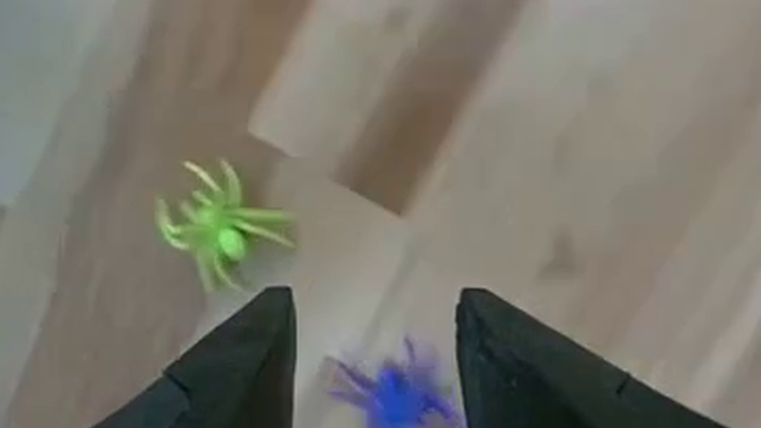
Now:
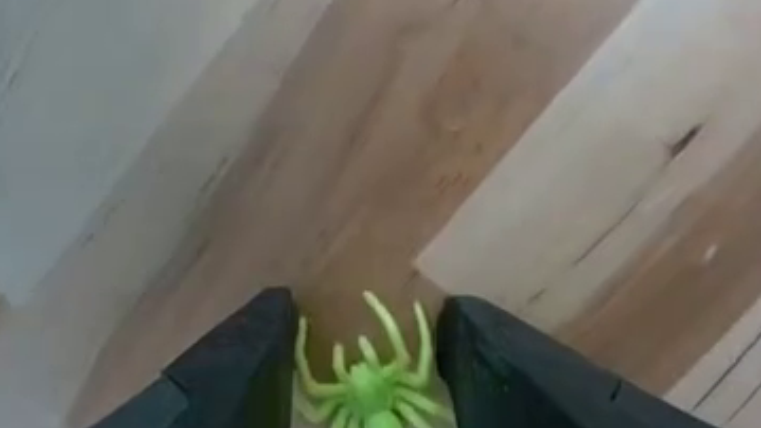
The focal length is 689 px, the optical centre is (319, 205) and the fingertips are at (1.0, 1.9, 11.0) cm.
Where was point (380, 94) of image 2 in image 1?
[204, 26]
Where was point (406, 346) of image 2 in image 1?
[219, 186]
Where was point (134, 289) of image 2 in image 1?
[77, 189]
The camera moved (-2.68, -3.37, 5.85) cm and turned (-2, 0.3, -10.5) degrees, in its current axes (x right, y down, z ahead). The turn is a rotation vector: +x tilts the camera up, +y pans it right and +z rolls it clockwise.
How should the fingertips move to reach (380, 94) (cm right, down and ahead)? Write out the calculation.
In image 1: (204, 26)
Lens distortion: small
Corrected for the turn = (204, 26) rotated by (2, -0.3, 10.5) degrees = (236, -19)
Parallax in x = 236 − 380 = -144 px
Pixels from centre = 236 − 319 = -83 px
Depth = (focal length × move right − pixels from centre × move ahead) / parallax = (689 × (-2.68) − (-83) × 5.85) / (-144) = (-1846.52 − (-485.55)) / (-144) = -1360.97 / (-144) = 9.5 cm
Right of the camera = (x − centre x) × depth / focal length = (380 − 319) × 9.5 / 689 = 0.8 cm
Down from the camera = (y − centre y) × depth / focal length = (94 − 205) × 9.5 / 689 = -1.5 cm
From the fingertips = (right, down, depth) − fingertips = (0.8, -1.5, 9.5) − (1.0, 1.9, 11.0) = (-0.2, -3.4, -1.5) cm
Between the fingers? no
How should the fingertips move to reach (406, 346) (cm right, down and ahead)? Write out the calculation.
In image 1: (219, 186)
Lens distortion: small
Corrected for the turn = (219, 186) rotated by (2, -0.3, 10.5) degrees = (222, 144)
Parallax in y = 144 − 346 = -202 px
Pixels from centre = 144 − 205 = -61 px
Depth = (focal length × move down − pixels from centre × move ahead) / parallax = (689 × (-3.37) − (-61) × 5.85) / (-202) = (-2321.93 − (-356.85)) / (-202) = -1965.08 / (-202) = 9.7 cm
Right of the camera = (x − centre x) × depth / focal length = (406 − 319) × 9.7 / 689 = 1.2 cm
Down from the camera = (y − centre y) × depth / focal length = (346 − 205) × 9.7 / 689 = 2.0 cm
From the fingertips = (right, down, depth) − fingertips = (1.2, 2.0, 9.7) − (1.0, 1.9, 11.0) = (0.2, 0.1, -1.3) cm
Between the fingers? yes
